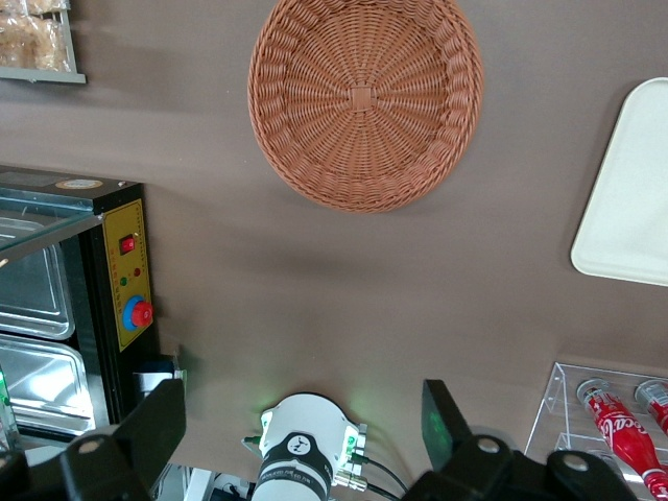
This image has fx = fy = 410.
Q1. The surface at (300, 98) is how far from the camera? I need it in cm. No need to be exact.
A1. 56 centimetres.

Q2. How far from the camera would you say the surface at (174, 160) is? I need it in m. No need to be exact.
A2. 0.63 metres.

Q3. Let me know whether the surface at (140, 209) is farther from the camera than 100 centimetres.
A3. No.

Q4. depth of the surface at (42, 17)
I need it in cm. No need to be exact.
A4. 55 centimetres.

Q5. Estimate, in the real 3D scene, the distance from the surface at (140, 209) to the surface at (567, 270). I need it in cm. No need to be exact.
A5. 67 centimetres.

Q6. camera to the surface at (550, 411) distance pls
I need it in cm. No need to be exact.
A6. 69 centimetres.

